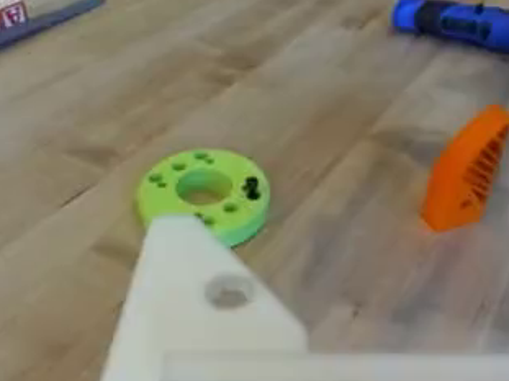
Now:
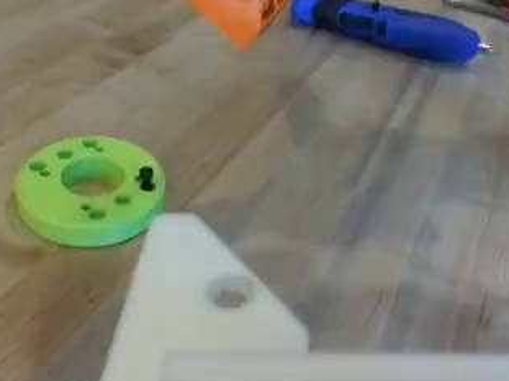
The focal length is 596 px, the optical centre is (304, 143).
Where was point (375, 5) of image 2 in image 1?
[479, 7]
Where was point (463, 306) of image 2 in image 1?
out of view
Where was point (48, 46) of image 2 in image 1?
[165, 67]
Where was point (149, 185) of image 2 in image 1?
[255, 194]
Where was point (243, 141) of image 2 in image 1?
[344, 150]
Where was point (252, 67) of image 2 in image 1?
[354, 77]
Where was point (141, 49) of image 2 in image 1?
[249, 65]
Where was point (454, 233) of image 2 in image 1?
out of view
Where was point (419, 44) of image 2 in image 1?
out of view
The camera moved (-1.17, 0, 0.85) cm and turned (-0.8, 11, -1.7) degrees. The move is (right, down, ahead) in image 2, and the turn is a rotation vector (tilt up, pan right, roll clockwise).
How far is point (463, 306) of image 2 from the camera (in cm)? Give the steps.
Match in image 1: out of view, so can't triangulate
Depth by eye ≈ 37.8 cm
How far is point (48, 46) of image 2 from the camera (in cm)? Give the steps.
Match in image 1: (165, 67)
Lens distortion: small
Without the rotation = (165, 67) rotated by (0.8, -11, 1.7) degrees = (39, 47)
Disparity in x = 39 - 48 = -9 px, too small to triangulate
Depth by eye ≈ 53.0 cm
